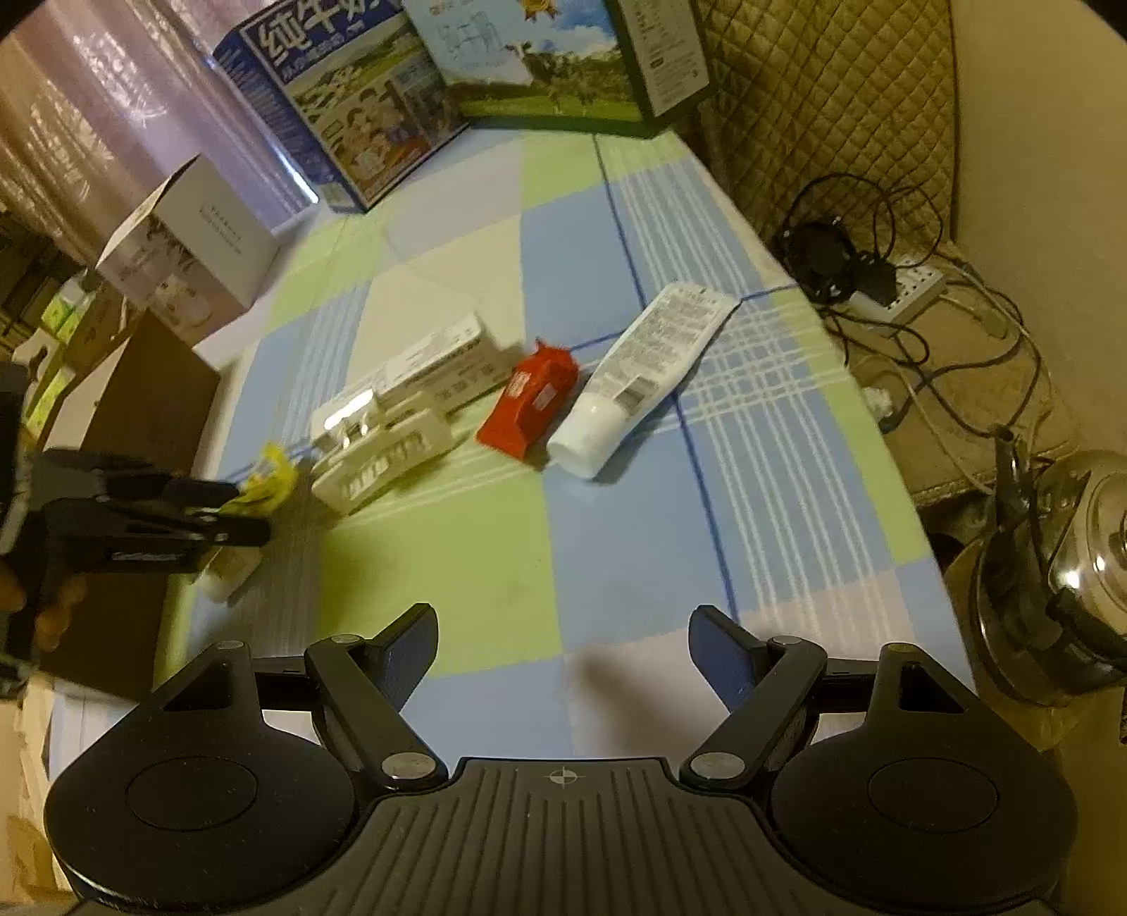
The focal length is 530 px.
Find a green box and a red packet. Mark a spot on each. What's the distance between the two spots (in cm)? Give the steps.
Green box: pixel (556, 63), depth ≈ 36.3 cm
Red packet: pixel (532, 405), depth ≈ 26.8 cm
Gap in the image plane ≈ 34.3 cm
Depth gap = 36.3 − 26.8 = 9.5 cm
Distance = √(gap in the image plane² + depth gap²) = √(34.3² + 9.5²) = 35.6 cm
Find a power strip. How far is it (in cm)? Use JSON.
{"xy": [908, 285], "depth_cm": 56.8}
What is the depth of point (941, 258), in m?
0.585
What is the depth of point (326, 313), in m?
0.431
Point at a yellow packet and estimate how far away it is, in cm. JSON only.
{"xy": [268, 480], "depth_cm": 28.8}
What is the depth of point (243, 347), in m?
0.470
